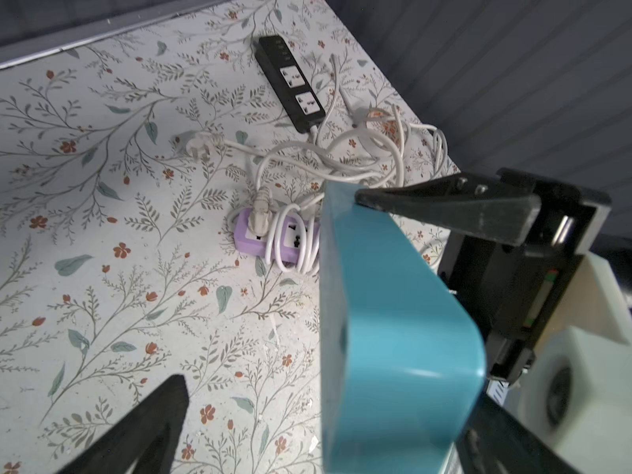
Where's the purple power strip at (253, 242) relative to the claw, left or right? left
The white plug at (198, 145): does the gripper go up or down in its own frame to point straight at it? up
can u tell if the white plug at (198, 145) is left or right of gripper left
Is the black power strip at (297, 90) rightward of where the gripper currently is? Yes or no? no
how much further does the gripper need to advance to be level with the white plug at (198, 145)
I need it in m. around 0.303 metres
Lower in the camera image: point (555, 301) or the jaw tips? the jaw tips
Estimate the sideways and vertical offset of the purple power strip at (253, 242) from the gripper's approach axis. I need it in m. 0.079 metres left / 0.070 metres down
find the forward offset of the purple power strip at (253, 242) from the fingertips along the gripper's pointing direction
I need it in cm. around 23.5 centimetres
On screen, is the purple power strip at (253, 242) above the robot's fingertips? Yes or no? yes
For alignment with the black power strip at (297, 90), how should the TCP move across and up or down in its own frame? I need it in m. 0.030 metres left / 0.092 metres up
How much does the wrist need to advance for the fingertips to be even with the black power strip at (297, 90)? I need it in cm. around 43.7 centimetres
